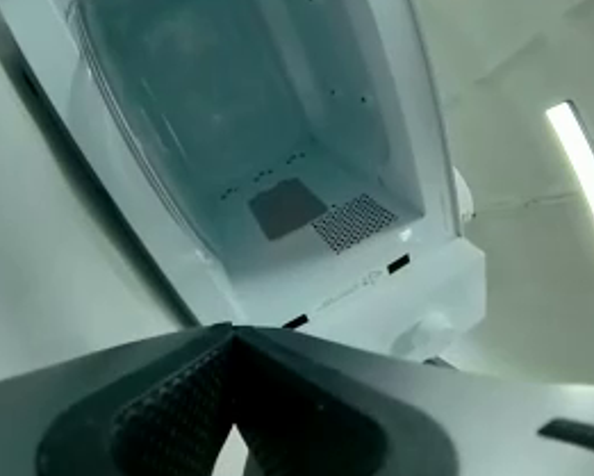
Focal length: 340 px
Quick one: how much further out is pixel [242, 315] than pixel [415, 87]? 4.9 centimetres.
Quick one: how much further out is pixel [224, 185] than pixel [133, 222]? 27.8 centimetres.
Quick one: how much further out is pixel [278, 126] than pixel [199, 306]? 20.9 centimetres.
